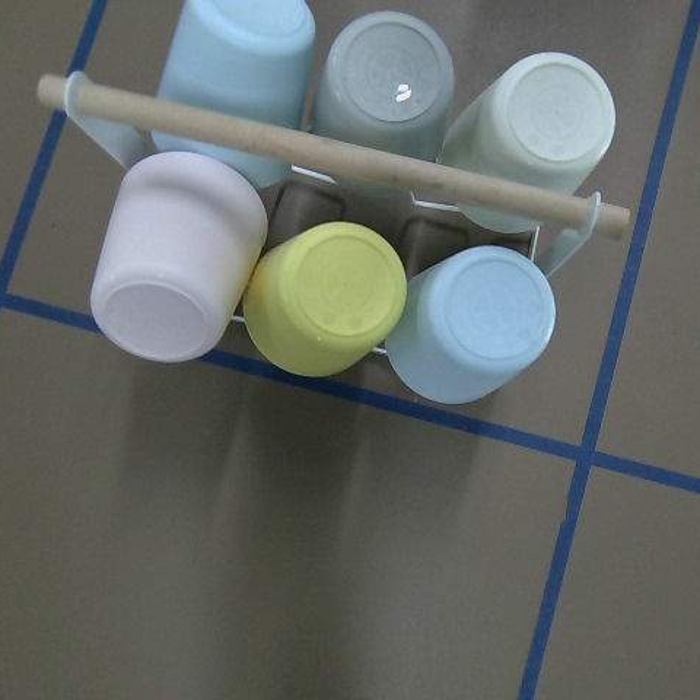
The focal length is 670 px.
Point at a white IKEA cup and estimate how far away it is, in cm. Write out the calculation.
Location: (185, 232)
Opposite edges: (144, 357), (210, 158)
Size in the image = sqrt((210 - 144)^2 + (357 - 158)^2) = 210 px
Actual size: about 9.9 cm
Depth = focal length * actual size / size in the image = 670 * 9.9 / 210 = 31.6 cm
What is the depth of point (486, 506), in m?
0.436
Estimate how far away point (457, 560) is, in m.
0.432
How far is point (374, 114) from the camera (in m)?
0.293
